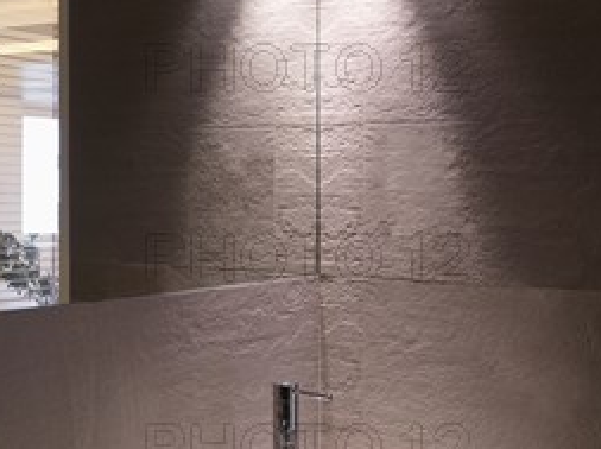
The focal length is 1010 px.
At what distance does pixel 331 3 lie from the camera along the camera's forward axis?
202cm

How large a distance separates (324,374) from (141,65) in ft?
2.34

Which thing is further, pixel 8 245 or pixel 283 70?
pixel 283 70

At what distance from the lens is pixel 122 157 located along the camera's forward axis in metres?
1.78

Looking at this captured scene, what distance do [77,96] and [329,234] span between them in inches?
23.4

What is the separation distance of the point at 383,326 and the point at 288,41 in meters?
0.60

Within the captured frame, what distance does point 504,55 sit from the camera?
5.90 feet

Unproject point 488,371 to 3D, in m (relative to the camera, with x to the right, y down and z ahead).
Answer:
(0.34, 0.27, 1.84)

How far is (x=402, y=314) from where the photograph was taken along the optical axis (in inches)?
76.4

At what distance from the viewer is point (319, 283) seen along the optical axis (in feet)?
6.70

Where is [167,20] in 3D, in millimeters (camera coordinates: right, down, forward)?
(-242, -376, 1873)

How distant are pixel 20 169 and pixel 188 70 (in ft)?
1.51

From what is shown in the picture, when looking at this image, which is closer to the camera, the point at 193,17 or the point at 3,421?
the point at 3,421

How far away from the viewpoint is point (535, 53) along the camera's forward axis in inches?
69.4

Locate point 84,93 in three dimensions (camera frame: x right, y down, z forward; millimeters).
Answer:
(-353, -215, 1690)

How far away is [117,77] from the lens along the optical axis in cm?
177

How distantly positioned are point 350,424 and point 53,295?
71 cm

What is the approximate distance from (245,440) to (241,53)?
0.74 metres

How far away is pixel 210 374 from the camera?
1.85 meters

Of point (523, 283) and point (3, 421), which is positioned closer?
point (3, 421)

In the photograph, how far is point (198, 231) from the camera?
75.7 inches
